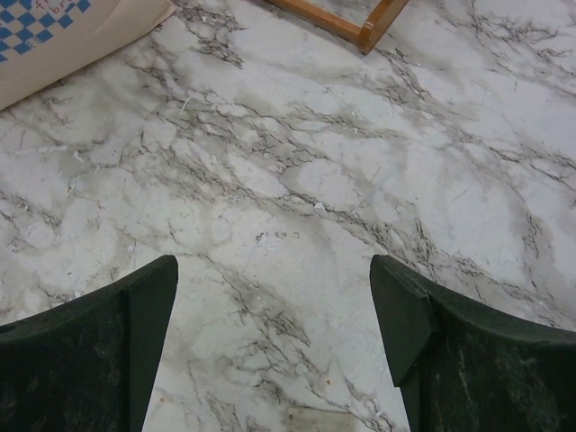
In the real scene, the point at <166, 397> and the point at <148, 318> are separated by 24cm, point to point.
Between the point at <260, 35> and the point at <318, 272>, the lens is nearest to the point at <318, 272>.
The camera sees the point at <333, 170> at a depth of 36cm.
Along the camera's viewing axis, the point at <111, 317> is 9cm out.
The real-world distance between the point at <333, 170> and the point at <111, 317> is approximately 29cm.
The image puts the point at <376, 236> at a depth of 34cm.
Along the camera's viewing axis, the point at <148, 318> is 11cm out.
